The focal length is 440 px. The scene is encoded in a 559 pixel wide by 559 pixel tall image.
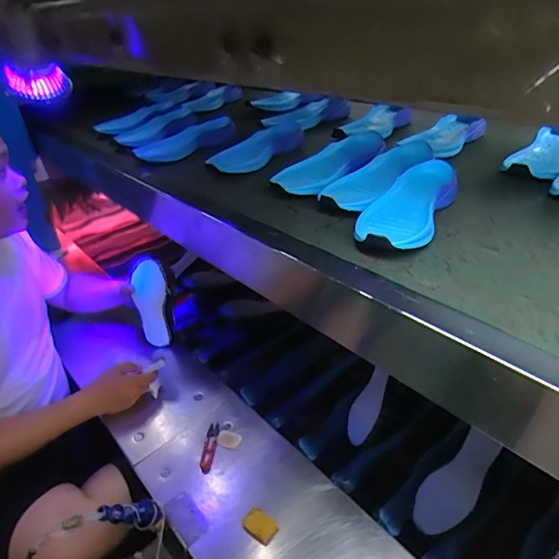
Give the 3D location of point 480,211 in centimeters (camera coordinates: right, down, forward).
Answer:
(29.2, -9.9, 64.1)

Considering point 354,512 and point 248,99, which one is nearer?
point 354,512

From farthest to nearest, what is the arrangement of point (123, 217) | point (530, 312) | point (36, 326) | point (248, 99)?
point (123, 217)
point (248, 99)
point (36, 326)
point (530, 312)

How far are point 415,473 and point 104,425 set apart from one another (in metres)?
0.619

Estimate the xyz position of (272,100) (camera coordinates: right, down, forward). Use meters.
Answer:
(-0.021, -0.550, 1.357)

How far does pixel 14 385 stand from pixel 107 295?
29.8 centimetres

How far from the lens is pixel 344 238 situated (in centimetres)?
60.3

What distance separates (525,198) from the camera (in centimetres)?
67.2

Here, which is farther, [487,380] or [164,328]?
[164,328]

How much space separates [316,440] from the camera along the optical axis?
89.5 centimetres

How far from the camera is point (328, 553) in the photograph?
661 millimetres

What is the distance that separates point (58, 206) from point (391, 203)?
1635 mm

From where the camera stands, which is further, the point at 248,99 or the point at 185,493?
the point at 248,99

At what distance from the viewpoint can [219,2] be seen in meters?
0.333

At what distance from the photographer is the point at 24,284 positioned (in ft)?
3.185

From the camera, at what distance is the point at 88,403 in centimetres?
90.0

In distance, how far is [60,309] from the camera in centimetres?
121.6

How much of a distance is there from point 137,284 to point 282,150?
441 mm

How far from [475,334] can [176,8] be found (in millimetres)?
398

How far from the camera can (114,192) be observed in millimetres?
1079

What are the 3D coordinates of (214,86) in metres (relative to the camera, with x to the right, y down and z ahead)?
(-0.214, -0.638, 1.461)

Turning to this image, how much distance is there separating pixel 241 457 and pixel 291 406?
0.607 feet

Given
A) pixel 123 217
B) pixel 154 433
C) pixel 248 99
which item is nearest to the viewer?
pixel 154 433
